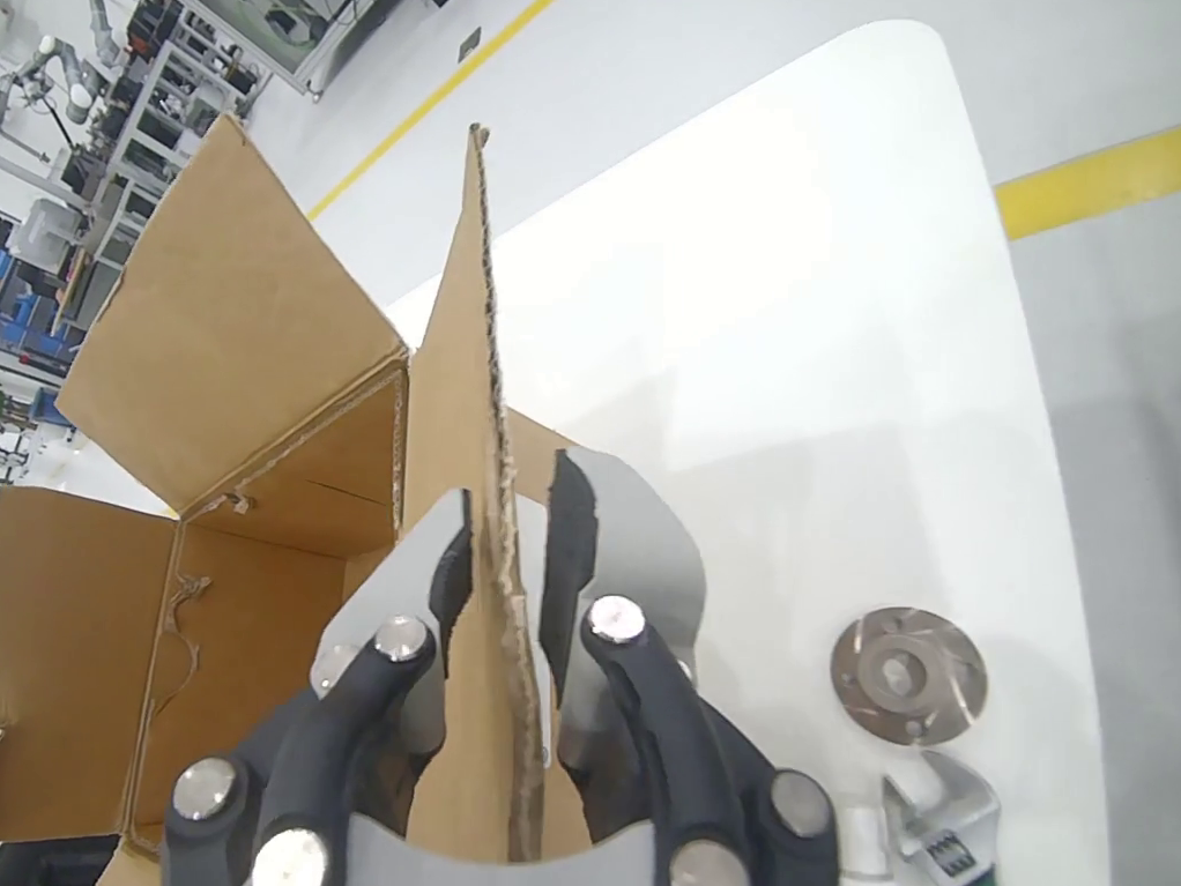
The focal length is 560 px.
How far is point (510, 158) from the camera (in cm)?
162.1
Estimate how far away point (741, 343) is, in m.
0.316
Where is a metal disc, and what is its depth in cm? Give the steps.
Position in the image: (910, 671)
Endpoints: (887, 742), (930, 612)
Apparent size = √((930 − 887)² + (742 − 612)²) = 137 px
True size ≈ 5.6 cm
Distance from the camera = focal length × true size / apparent size = 560 × 5.6 / 137 = 22.9 cm
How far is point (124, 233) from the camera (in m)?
4.301
